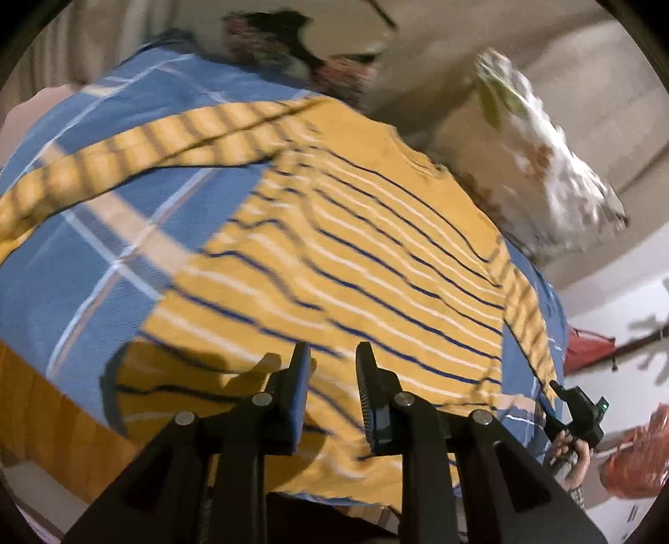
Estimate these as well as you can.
Operator: I'd like the distance from the camera to the point at (239, 207). Measure in cm.
Robot: 22.2 centimetres
Operator: The point at (148, 221) is how far from the camera (cm)?
Robot: 17.7 centimetres
Operator: What's the range from the camera to the point at (512, 331) (cm)?
Robot: 36.0 centimetres
Operator: What's the depth of the point at (470, 180) in this frame (cm)?
Robot: 41.9 centimetres
